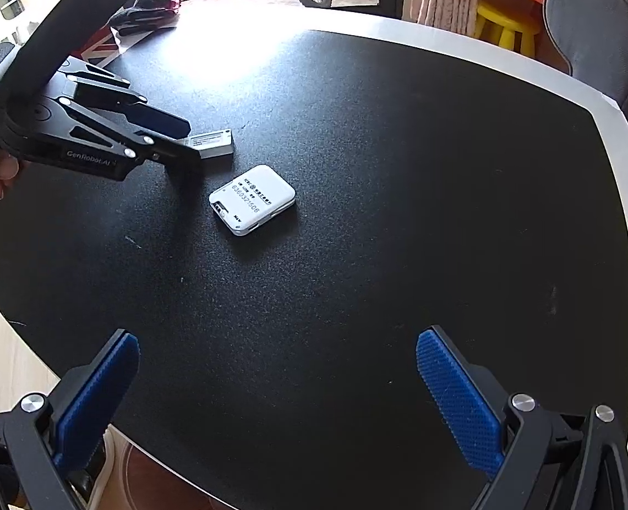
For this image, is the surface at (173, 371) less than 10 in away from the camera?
yes
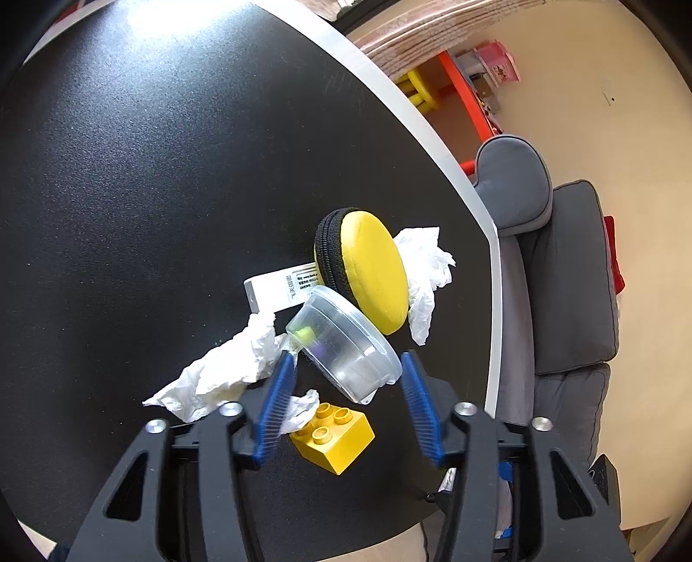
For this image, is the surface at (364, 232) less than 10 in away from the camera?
yes
